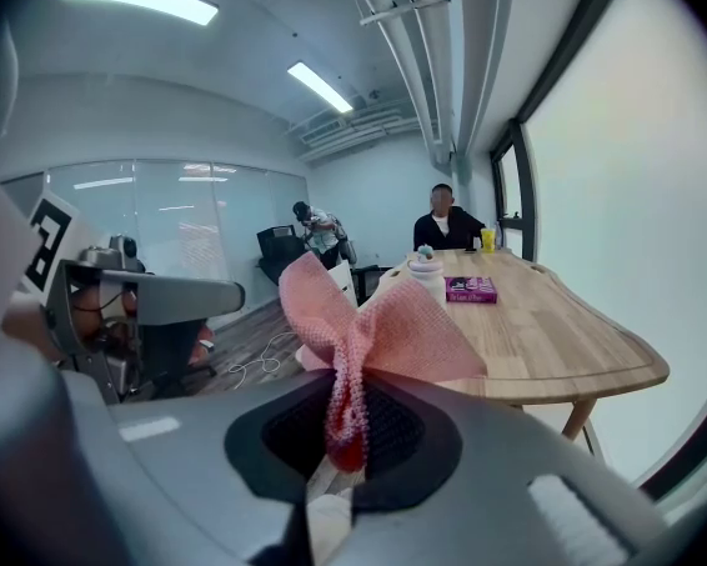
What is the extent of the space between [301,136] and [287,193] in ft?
3.814

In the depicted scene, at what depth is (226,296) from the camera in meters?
0.125

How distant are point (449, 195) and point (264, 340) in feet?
7.324

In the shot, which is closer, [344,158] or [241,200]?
[241,200]

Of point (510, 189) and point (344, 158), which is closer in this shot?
point (510, 189)

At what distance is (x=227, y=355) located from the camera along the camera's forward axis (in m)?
1.631

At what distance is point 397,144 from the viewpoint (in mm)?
3013

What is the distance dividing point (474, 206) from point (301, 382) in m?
2.815

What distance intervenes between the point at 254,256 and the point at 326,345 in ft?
10.473

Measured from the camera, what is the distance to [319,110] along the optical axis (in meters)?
2.606

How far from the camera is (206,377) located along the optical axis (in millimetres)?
1285

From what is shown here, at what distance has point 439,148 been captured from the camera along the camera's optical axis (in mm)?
2162

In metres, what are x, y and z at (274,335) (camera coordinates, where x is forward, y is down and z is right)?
(1.965, 0.590, -0.879)

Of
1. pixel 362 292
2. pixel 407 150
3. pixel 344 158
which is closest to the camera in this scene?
pixel 362 292

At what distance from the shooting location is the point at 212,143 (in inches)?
76.11

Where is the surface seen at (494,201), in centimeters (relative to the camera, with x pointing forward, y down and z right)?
(185.5, -96.3, 170.3)

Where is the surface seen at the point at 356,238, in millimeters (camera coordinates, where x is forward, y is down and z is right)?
(3985, -973, 70)

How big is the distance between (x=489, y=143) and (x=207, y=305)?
2501mm

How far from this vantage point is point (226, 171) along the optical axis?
224.8 cm

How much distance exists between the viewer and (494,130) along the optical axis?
115.9 centimetres

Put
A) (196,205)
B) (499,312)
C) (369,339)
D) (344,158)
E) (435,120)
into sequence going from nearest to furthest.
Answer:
(369,339), (499,312), (196,205), (435,120), (344,158)

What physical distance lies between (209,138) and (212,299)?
3371 mm

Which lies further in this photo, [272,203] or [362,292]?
[272,203]
